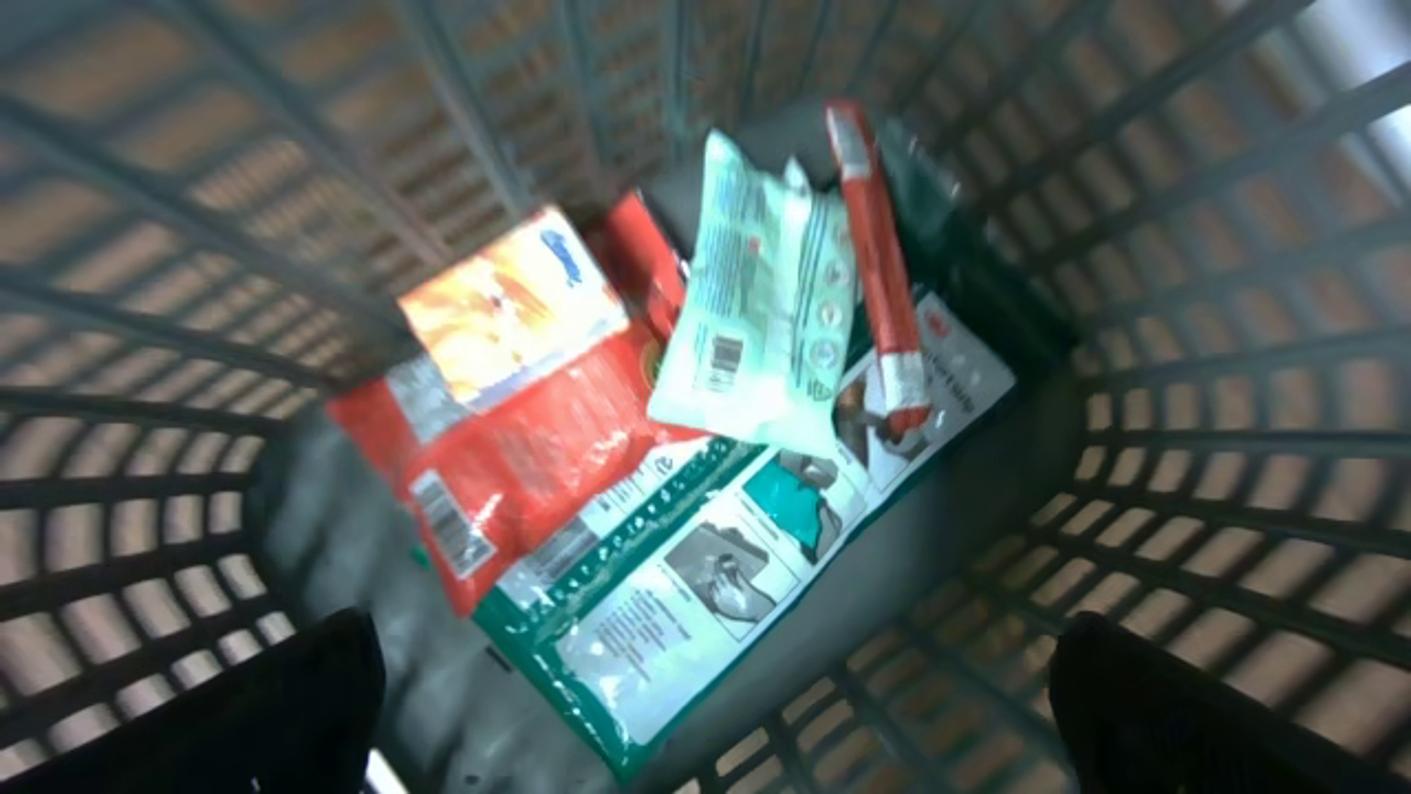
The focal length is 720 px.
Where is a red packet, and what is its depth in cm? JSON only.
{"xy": [849, 133], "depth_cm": 33.2}
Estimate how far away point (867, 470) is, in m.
0.330
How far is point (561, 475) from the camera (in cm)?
29.5
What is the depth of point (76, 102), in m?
0.128
